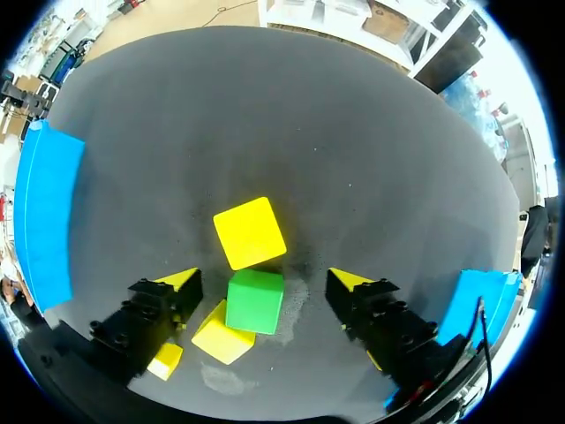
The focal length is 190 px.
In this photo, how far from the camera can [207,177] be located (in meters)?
0.117

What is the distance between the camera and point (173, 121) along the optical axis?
0.392 ft

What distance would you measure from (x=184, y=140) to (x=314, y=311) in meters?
0.151

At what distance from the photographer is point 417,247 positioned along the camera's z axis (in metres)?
0.110

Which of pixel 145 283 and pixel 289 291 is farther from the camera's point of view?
pixel 289 291

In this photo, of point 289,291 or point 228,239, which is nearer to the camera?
point 228,239

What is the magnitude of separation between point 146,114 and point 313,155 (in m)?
0.144

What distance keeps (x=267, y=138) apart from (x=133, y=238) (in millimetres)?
128

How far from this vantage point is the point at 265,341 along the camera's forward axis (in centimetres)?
11.1

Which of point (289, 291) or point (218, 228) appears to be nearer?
point (218, 228)

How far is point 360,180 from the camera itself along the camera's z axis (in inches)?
4.46

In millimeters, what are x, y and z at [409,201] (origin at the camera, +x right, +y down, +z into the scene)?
(102, -3, 111)

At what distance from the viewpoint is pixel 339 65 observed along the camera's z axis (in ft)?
0.381

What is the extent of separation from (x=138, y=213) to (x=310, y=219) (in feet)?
0.417

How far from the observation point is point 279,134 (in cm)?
11.6

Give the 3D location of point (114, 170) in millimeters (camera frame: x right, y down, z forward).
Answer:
(-140, -32, 121)

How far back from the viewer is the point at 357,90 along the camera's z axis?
11.5 centimetres

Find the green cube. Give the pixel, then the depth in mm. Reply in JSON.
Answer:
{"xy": [255, 302], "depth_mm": 85}
